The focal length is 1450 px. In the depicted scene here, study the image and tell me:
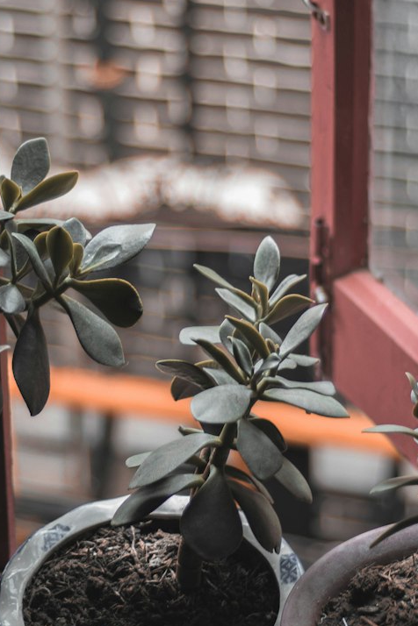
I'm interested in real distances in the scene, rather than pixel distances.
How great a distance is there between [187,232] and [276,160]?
32cm

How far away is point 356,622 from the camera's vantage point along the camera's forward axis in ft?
4.38

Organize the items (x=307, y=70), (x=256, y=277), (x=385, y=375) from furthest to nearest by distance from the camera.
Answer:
(x=307, y=70) > (x=385, y=375) > (x=256, y=277)

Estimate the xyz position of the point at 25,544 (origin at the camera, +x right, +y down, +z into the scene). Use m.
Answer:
(-0.18, 0.23, 1.47)

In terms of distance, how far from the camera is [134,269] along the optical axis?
13.4 ft

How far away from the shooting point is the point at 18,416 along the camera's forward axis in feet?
13.3

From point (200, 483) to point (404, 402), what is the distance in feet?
2.16

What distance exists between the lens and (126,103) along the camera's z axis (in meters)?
4.09

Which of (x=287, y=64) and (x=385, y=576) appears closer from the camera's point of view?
(x=385, y=576)

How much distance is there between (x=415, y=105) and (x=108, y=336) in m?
0.73

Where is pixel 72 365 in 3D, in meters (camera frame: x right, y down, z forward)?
(-0.39, 0.15, 4.11)

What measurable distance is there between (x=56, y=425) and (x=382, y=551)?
267 cm

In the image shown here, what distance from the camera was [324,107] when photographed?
77.2 inches

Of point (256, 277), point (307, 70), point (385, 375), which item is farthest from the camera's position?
point (307, 70)

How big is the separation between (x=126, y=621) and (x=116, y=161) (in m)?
2.87

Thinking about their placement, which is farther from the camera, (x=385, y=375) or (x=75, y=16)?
(x=75, y=16)

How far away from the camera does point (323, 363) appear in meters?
2.12

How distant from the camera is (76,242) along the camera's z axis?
1324 millimetres

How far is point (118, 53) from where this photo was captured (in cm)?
405

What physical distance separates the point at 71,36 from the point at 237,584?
283 cm

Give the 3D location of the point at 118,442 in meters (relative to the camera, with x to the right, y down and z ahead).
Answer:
(-0.25, 0.35, 3.99)

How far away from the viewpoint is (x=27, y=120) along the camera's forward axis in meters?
4.16
